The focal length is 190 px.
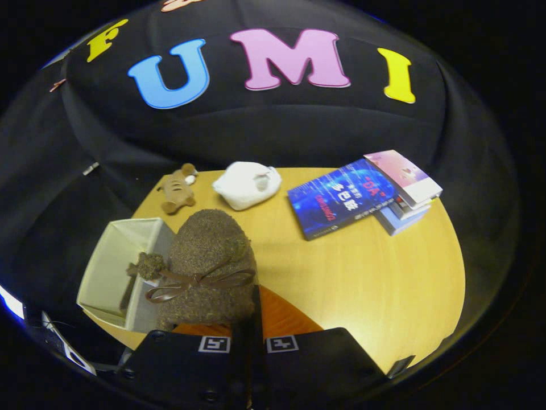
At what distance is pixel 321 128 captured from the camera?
0.613m

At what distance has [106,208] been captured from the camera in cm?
74.4

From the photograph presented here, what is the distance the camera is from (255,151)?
2.350ft

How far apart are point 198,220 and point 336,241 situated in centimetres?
36.2

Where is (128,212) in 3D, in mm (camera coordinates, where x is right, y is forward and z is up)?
(-869, 884, -40)

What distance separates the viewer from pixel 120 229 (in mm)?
363

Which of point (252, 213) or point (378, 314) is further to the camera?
point (252, 213)

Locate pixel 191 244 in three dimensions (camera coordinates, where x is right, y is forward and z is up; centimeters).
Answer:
(-6.6, 13.9, -3.6)

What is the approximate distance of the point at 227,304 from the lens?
100 mm

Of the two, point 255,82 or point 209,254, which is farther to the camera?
point 255,82

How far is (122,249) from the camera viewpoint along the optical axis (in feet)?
1.187

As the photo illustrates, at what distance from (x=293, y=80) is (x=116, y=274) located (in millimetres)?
831

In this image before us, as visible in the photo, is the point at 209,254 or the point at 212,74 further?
the point at 212,74

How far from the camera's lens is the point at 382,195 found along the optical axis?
1.328 feet

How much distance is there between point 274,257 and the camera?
42.5 cm

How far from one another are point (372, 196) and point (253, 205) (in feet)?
1.118

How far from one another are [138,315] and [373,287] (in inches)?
17.96

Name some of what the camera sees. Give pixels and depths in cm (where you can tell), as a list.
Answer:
- small plush toy [178, 191]: 58.1 cm
- fuzzy brown shoe [207, 268]: 12.4 cm
- round wooden table [381, 273]: 34.8 cm
- storage box [120, 273]: 33.2 cm
- pompom [148, 266]
